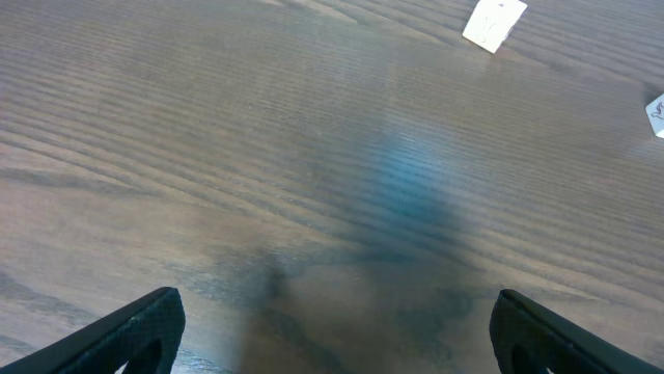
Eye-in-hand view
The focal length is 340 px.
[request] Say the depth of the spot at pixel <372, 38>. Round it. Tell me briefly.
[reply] Looks like 26 cm.
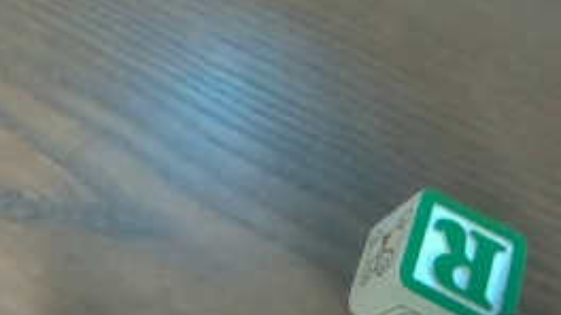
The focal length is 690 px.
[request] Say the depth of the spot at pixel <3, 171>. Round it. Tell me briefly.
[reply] Looks like 19 cm.
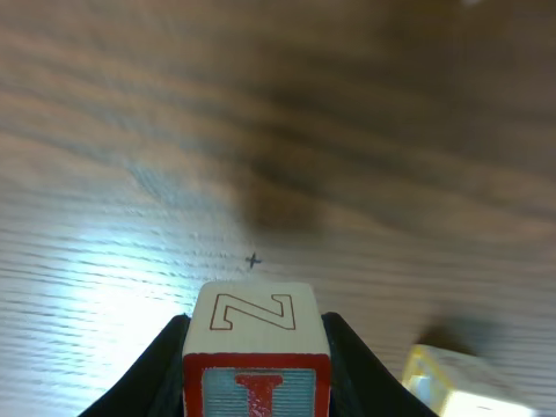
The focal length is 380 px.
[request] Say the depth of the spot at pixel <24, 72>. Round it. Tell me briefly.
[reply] Looks like 13 cm.
